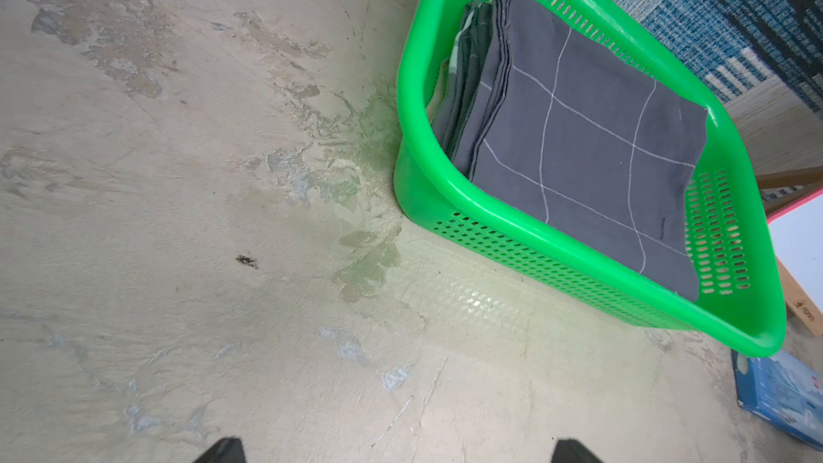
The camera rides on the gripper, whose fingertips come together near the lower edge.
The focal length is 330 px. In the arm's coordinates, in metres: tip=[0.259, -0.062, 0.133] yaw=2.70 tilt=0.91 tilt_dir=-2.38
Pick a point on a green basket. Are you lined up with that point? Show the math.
Green basket: pixel (738, 310)
Where the gripper would land if lowered vertically: (320, 427)
Gap right in the picture: about 0.349 m
Gap up in the picture: about 0.085 m
Picture right, in the arm's axes = (cos(yaw), sin(yaw)) = (cos(2.70), sin(2.70)) = (-0.904, 0.427)
Picture up, in the arm's axes = (-sin(yaw), cos(yaw)) = (-0.427, -0.904)
Move = gap right * picture right + gap up * picture up = 0.349 * (-0.904, 0.427) + 0.085 * (-0.427, -0.904) = (-0.352, 0.072) m
Goal = tip + move = (0.259, -0.062) + (-0.352, 0.072) = (-0.093, 0.010) m
Distance to move = sqrt((-0.352)^2 + 0.072^2) = 0.359 m
Lined up (within 0.02 m)? 0.359 >= 0.02, so no
